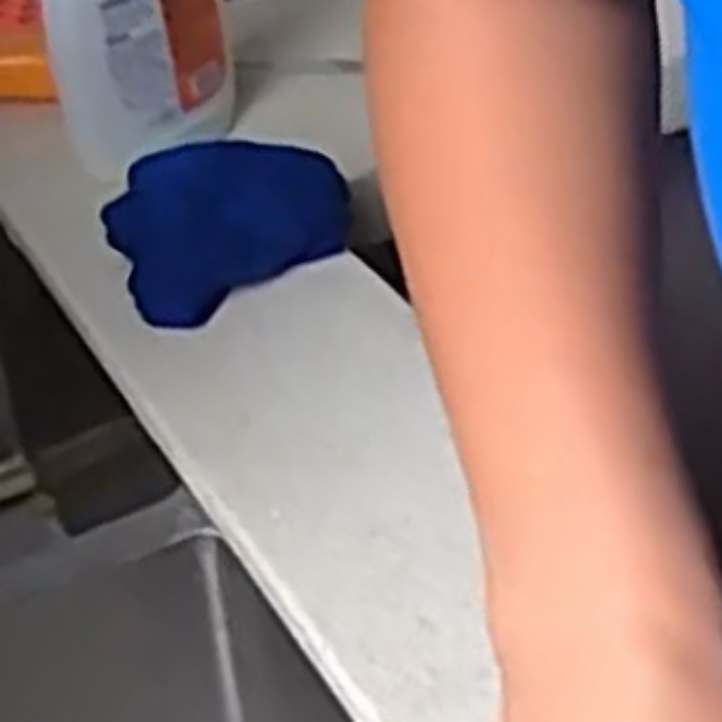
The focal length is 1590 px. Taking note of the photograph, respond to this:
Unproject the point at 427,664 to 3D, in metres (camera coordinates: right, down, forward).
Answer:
(0.021, 0.097, 0.519)

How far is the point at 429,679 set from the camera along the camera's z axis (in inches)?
20.22

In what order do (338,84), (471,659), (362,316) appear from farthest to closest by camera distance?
(338,84)
(362,316)
(471,659)

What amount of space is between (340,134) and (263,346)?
23.2 centimetres

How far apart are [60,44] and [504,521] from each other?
49.1 centimetres

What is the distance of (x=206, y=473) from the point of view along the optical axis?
60.7cm

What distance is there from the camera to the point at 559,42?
0.370 metres

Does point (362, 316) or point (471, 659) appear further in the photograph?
point (362, 316)

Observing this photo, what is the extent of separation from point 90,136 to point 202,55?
2.76 inches

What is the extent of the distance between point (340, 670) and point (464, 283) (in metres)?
0.193

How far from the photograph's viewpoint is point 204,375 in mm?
662

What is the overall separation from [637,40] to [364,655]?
23.0cm

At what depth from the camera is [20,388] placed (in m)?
0.932

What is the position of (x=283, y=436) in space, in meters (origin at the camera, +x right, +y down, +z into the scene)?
(-0.030, 0.029, 0.617)

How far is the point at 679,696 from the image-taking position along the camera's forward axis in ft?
0.978

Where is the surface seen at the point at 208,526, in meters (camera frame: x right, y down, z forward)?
(-0.057, 0.061, 0.600)

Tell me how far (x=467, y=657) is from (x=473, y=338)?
0.611 ft

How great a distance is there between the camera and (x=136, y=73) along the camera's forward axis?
775mm

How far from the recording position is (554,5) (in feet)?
1.225

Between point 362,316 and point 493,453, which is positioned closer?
point 493,453

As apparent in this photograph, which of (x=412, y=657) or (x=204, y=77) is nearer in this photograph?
(x=412, y=657)

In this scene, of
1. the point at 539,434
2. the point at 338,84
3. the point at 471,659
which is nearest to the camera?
the point at 539,434

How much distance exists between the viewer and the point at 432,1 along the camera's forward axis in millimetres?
377
